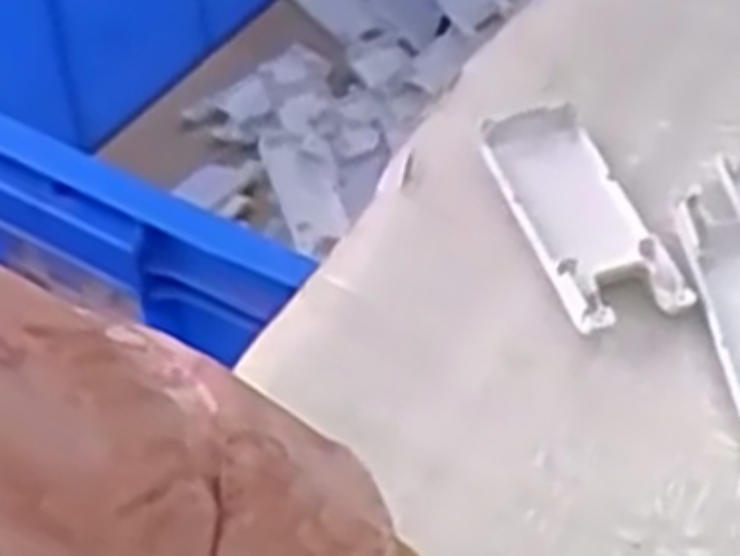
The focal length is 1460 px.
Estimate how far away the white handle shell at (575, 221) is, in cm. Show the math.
Opposite edges: (549, 106), (669, 315)
Real size: about 8.4 cm
Apparent size = sqrt((669 - 549)^2 + (315 - 106)^2) = 241 px
Distance = focal length * real size / apparent size = 1460 * 8.4 / 241 = 50.9 cm
